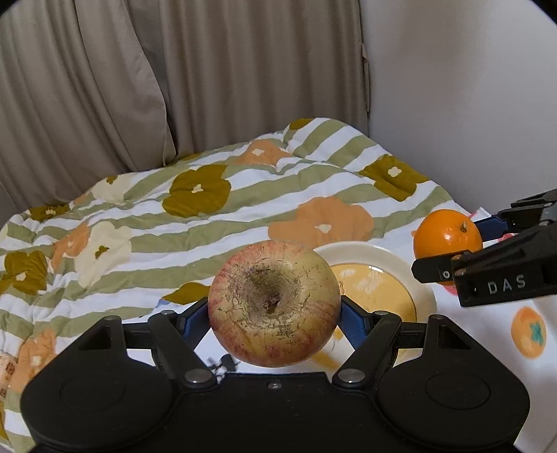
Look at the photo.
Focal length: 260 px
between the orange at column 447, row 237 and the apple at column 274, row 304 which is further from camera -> The orange.
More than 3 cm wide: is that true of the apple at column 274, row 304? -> Yep.
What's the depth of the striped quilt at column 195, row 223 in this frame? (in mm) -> 786 mm.
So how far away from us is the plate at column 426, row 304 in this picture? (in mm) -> 274 mm.
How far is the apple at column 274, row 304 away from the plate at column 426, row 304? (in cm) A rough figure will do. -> 25 cm.
